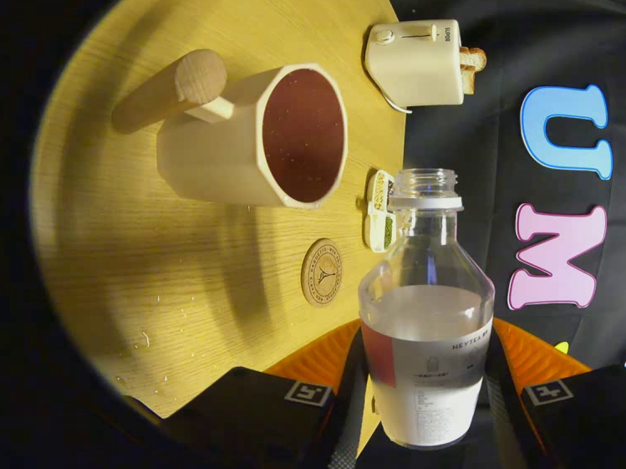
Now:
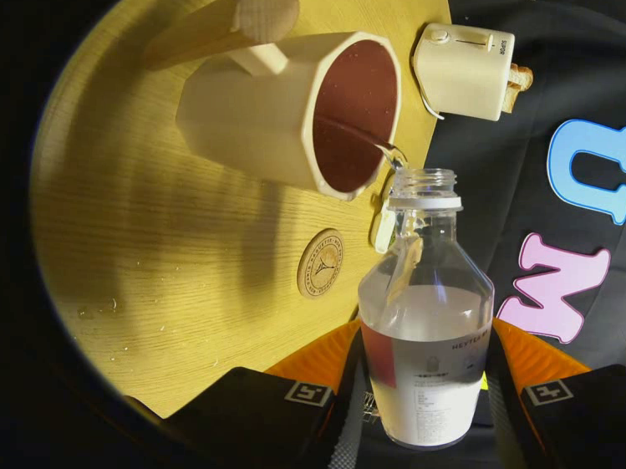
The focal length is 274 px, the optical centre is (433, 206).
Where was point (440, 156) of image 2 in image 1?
[418, 148]
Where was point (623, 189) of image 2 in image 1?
[603, 144]
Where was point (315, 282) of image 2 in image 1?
[320, 291]
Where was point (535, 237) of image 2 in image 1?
[527, 207]
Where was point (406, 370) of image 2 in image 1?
moved
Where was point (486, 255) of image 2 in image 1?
[483, 235]
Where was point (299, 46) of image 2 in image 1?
[239, 90]
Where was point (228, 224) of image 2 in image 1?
[228, 251]
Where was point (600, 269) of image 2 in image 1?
[599, 227]
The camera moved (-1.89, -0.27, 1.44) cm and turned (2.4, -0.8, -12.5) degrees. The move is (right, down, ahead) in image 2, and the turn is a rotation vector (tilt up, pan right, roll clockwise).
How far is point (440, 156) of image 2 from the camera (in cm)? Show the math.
Same point in image 1: (418, 148)
Lens distortion: too large to triangulate
Depth by eye ≈ 75.4 cm
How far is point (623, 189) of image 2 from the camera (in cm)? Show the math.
Same point in image 1: (603, 144)
Lens distortion: too large to triangulate
Depth by eye ≈ 69.1 cm
